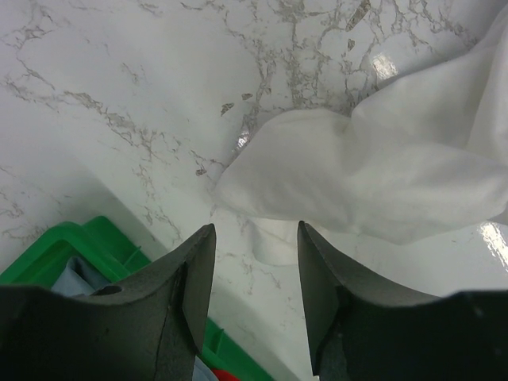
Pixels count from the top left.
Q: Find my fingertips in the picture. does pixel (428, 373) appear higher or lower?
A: lower
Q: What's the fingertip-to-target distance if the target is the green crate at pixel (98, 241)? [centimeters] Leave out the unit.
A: 17.6
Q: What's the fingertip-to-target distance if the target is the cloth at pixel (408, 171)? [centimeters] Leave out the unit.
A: 9.4
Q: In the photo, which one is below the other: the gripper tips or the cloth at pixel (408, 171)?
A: the gripper tips
